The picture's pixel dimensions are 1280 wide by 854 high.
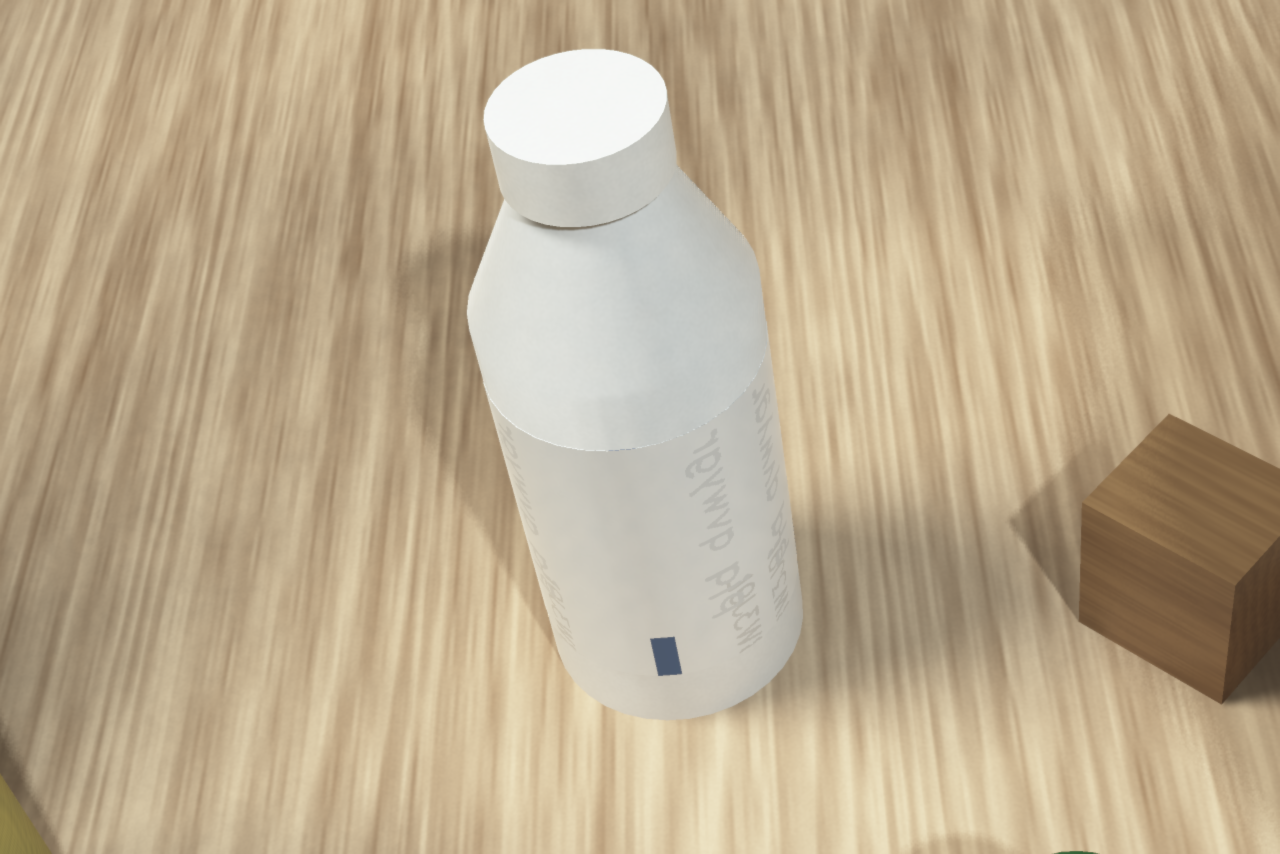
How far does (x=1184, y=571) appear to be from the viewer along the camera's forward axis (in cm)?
37.3

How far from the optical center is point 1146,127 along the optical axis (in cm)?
51.1

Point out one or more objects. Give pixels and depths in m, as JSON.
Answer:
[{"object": "block", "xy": [1185, 557], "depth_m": 0.370}]

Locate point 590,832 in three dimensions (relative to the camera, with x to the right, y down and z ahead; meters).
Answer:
(-0.010, 0.078, 0.391)

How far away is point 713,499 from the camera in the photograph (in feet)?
1.193

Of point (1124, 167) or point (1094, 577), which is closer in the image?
point (1094, 577)

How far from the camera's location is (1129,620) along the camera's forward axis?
0.395 metres

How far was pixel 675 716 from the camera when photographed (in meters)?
0.405

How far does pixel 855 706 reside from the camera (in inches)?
15.83

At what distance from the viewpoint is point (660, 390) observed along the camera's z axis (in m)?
0.340

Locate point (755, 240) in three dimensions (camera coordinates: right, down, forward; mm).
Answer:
(29, -46, 502)

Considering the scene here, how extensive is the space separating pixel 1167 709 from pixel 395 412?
191mm

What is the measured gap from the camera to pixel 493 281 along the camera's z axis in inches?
13.58

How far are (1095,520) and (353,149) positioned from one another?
0.252 meters

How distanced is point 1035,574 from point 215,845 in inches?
6.88

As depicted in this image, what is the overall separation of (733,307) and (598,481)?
0.129ft

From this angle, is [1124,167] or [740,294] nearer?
[740,294]

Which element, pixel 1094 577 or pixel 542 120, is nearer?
pixel 542 120
